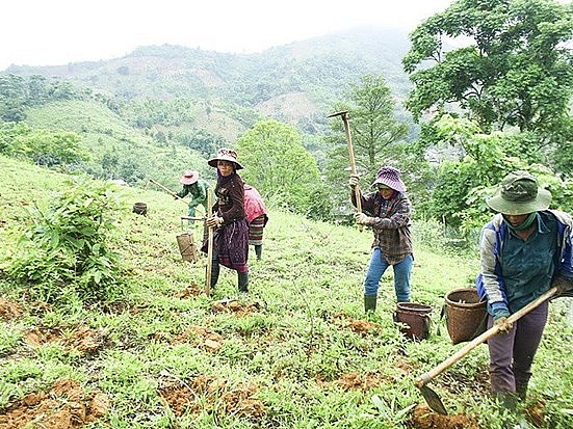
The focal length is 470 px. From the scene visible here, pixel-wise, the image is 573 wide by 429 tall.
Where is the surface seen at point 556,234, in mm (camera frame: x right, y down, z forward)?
(1662, 122, 2891)

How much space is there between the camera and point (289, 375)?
11.8ft

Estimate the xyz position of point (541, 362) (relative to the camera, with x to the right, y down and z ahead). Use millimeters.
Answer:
(2117, 1228, 3910)

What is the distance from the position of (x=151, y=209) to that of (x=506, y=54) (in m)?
10.8

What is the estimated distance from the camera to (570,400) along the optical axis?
3120 mm

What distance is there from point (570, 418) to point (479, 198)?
337 cm

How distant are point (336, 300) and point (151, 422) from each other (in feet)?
9.81

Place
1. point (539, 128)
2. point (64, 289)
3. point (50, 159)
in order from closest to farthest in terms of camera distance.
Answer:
point (64, 289) → point (539, 128) → point (50, 159)

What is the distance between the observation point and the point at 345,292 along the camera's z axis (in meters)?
5.91

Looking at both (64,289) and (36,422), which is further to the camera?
(64,289)

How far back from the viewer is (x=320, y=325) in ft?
14.7

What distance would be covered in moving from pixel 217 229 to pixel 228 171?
25.0 inches

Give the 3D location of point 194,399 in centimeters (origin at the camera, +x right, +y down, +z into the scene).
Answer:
(-61, 124, 315)

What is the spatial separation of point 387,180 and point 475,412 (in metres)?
2.16

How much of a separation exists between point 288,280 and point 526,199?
12.8ft

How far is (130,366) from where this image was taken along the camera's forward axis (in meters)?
3.43

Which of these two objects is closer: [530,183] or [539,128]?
[530,183]

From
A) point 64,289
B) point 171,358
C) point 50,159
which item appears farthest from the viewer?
point 50,159

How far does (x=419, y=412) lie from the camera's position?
302 cm

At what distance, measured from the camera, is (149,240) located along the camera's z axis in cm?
770

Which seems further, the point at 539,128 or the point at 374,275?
the point at 539,128

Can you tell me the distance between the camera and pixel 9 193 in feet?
30.8

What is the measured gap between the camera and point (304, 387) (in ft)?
11.2
